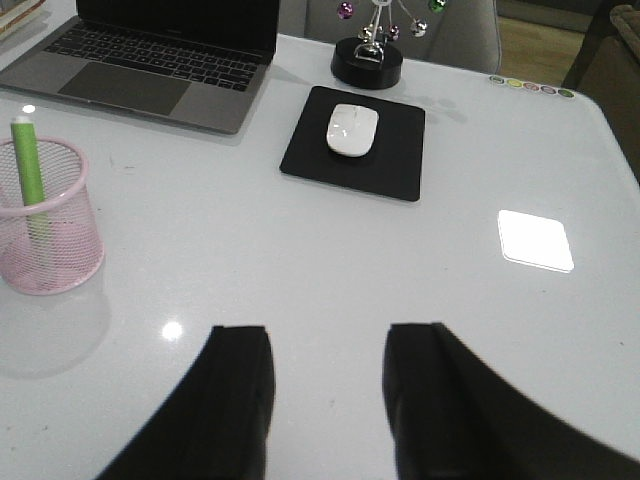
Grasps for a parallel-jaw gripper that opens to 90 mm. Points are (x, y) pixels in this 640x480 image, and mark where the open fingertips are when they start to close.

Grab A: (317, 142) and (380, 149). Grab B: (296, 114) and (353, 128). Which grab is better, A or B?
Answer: A

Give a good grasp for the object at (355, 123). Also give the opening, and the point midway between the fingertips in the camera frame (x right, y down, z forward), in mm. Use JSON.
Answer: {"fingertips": [[319, 130], [380, 144]], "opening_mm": 78, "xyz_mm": [42, -114, 617]}

